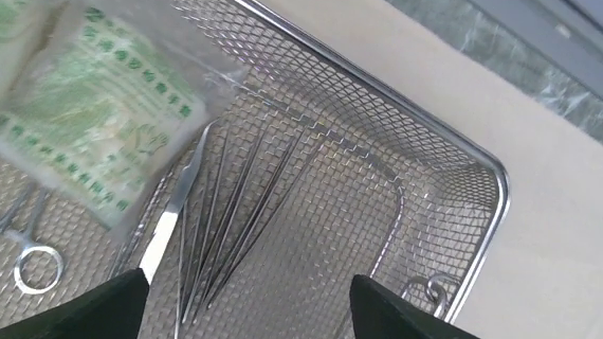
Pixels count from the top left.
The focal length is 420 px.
**Distance between end-effector fingertips and the green-white packet near (110,103)? Measure in cm. A rough figure will do. Digits only.**
12

